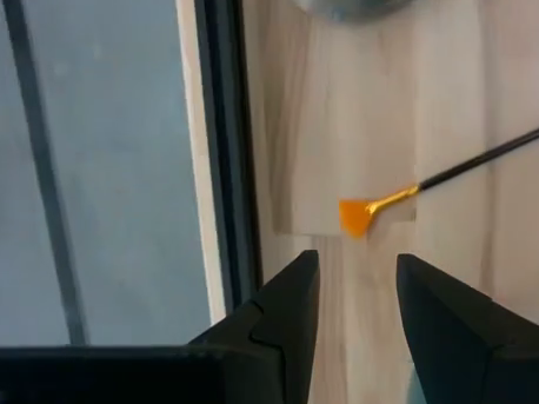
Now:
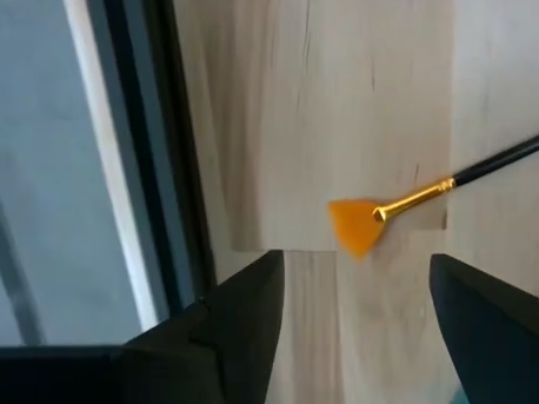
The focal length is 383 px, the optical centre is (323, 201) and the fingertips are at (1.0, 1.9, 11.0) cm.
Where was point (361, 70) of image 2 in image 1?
[360, 114]
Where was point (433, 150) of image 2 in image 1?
[404, 167]
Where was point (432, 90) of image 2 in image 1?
[402, 129]
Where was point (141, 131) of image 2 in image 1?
[224, 149]
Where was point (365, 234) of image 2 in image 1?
[361, 223]
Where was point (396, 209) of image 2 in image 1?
[381, 206]
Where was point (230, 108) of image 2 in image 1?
[277, 135]
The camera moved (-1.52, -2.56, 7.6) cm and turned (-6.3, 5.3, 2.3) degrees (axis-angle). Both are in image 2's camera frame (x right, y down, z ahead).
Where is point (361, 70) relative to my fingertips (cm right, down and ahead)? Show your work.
Match in image 1: (360, 114)
Lens distortion: small
With the camera's turn undone = (360, 114) rotated by (6.3, -5.3, -2.3) degrees = (321, 68)
Parallax in x = 321 − 361 = -40 px
Pixels from centre = 321 − 323 = -2 px
Depth = (focal length × move right − pixels from centre × move ahead) / parallax = (383 × (-1.52) − (-2) × 7.6) / (-40) = (-582.16 − (-15.2)) / (-40) = -566.96 / (-40) = 14.2 cm
Right of the camera = (x − centre x) × depth / focal length = (361 − 323) × 14.2 / 383 = 1.4 cm
Down from the camera = (y − centre y) × depth / focal length = (70 − 201) × 14.2 / 383 = -4.9 cm
Offset = (right, down, depth) − fingertips = (1.4, -4.9, 14.2) − (1.0, 1.9, 11.0) = (0.4, -6.8, 3.2) cm
Would closing now pinch that exact spot? no
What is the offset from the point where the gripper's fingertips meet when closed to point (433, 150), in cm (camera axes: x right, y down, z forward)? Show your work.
Match in image 1: (404, 167)
Lens distortion: small
With the camera's turn undone = (404, 167) rotated by (6.3, -5.3, -2.3) degrees = (366, 122)
Parallax in x = 366 − 433 = -67 px
Pixels from centre = 366 − 323 = 43 px
Depth = (focal length × move right − pixels from centre × move ahead) / parallax = (383 × (-1.52) − 43 × 7.6) / (-67) = (-582.16 − 326.8) / (-67) = -908.96 / (-67) = 13.6 cm
Right of the camera = (x − centre x) × depth / focal length = (433 − 323) × 13.6 / 383 = 3.9 cm
Down from the camera = (y − centre y) × depth / focal length = (150 − 201) × 13.6 / 383 = -1.8 cm
Offset = (right, down, depth) − fingertips = (3.9, -1.8, 13.6) − (1.0, 1.9, 11.0) = (2.9, -3.7, 2.6) cm
Would closing now pinch that exact spot? no
